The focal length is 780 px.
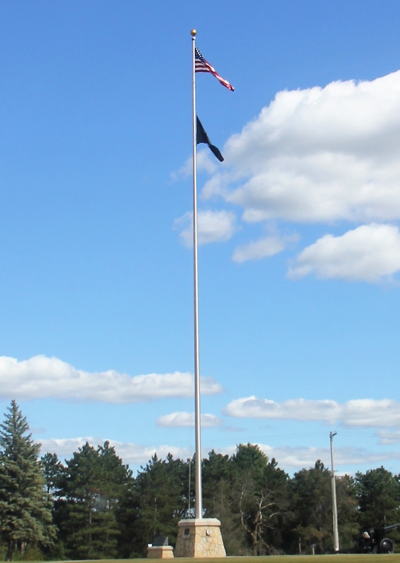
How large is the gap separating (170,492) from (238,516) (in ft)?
23.1

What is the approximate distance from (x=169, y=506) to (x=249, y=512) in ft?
28.7

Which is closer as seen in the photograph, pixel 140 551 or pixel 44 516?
pixel 44 516

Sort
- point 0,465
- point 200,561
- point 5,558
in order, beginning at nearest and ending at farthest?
point 200,561, point 0,465, point 5,558

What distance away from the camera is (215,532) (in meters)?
29.7

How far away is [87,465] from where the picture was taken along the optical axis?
76.5m

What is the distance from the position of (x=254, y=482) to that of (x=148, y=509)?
1148 cm

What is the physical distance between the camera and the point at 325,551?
243 feet

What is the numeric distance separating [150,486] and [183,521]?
47.2 m

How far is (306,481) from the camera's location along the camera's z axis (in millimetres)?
78366

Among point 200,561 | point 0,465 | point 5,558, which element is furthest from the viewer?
point 5,558

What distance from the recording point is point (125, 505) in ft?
252

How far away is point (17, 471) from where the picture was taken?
60.2 meters

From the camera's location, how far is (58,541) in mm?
74506

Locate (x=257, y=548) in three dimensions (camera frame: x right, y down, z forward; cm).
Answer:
(553, 2544, 7494)

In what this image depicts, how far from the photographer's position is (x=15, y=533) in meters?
58.3

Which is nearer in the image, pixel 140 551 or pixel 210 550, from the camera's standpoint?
pixel 210 550

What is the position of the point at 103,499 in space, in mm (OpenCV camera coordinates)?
(-9191, 20790, 75350)

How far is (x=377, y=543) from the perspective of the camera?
29499 mm

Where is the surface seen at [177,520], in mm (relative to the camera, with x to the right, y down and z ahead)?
(-2160, 23096, 75937)

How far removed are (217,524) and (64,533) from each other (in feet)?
164

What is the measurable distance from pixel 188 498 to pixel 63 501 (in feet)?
56.0

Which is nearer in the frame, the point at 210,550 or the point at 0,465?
the point at 210,550
